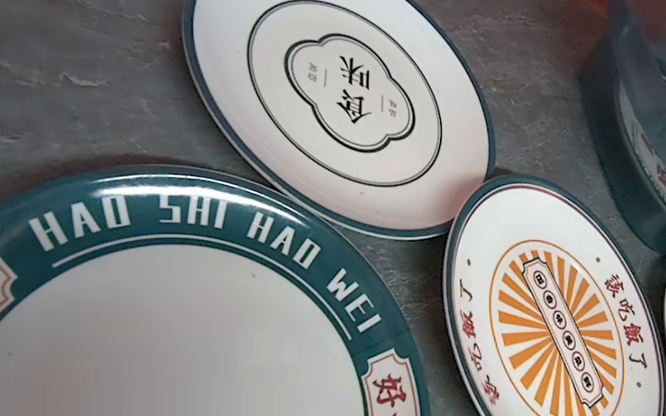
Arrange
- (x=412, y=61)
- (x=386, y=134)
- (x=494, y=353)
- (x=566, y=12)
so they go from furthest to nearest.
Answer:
(x=566, y=12), (x=412, y=61), (x=386, y=134), (x=494, y=353)

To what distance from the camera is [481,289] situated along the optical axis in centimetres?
30.3

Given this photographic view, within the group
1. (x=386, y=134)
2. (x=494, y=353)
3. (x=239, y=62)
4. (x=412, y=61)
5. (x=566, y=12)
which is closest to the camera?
(x=494, y=353)

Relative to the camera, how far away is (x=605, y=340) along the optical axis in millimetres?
333

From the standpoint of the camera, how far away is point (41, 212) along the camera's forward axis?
230 mm

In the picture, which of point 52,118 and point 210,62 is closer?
point 52,118

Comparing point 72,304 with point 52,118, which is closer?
point 72,304

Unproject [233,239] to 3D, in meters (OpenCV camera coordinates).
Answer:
(-0.038, 0.013, 0.261)

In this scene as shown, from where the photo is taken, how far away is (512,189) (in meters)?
0.337

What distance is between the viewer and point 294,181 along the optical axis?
0.279m

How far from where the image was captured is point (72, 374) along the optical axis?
0.218 meters

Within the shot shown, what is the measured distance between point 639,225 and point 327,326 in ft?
0.959

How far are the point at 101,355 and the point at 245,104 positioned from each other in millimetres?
128

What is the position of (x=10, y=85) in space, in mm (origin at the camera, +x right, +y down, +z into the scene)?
(-118, -43, 268)

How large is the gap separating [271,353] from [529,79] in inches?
12.36

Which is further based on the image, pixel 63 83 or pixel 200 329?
pixel 63 83

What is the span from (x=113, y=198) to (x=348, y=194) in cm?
10.3

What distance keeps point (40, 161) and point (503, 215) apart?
0.221 meters

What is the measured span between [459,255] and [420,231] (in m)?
0.024

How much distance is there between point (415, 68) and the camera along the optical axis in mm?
375

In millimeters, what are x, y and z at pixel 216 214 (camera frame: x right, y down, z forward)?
(-44, 3, 259)

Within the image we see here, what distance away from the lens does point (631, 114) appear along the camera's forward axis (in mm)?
391

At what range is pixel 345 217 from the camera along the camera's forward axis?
28.2cm
